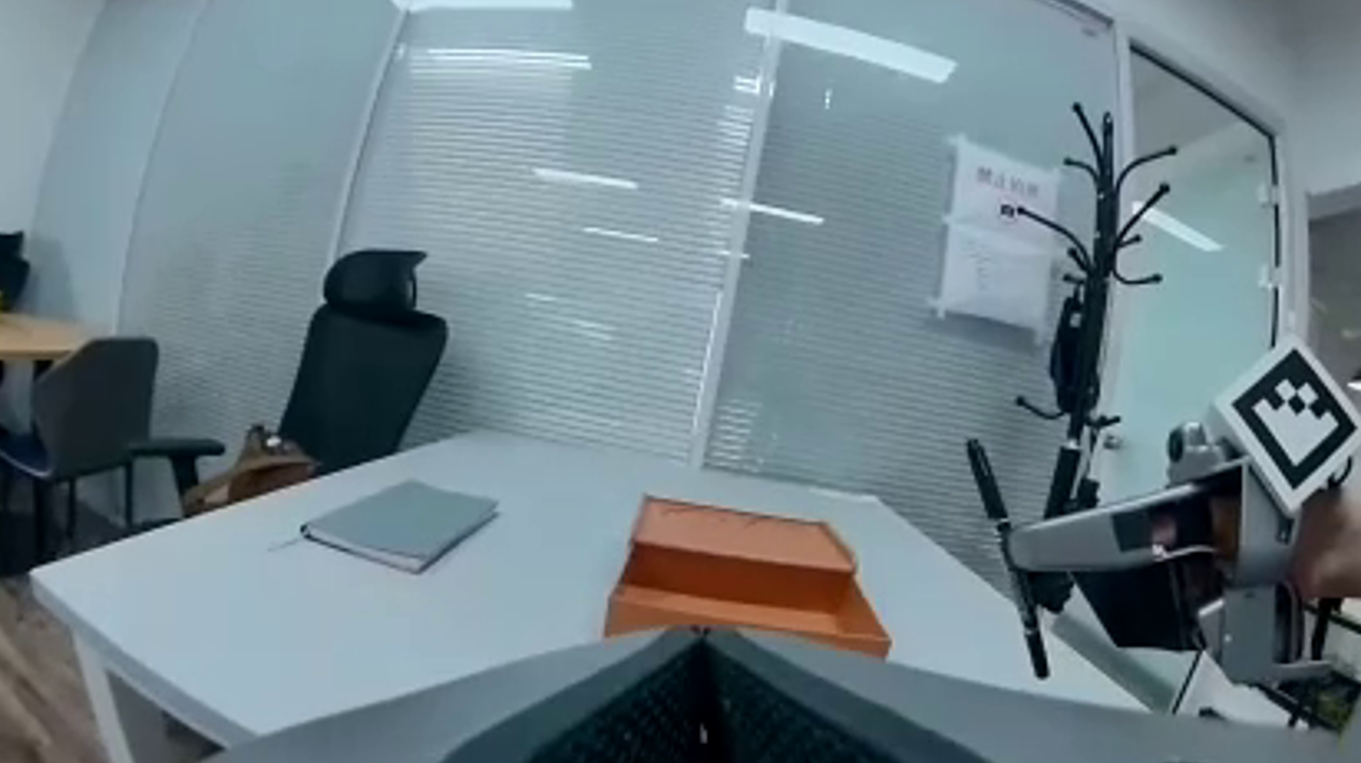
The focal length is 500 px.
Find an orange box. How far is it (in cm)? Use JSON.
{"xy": [698, 566], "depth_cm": 50.5}
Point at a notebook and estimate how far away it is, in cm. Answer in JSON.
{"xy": [407, 523], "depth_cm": 52.2}
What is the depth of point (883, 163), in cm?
120.6
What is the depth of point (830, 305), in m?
1.221
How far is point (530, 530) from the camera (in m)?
0.627
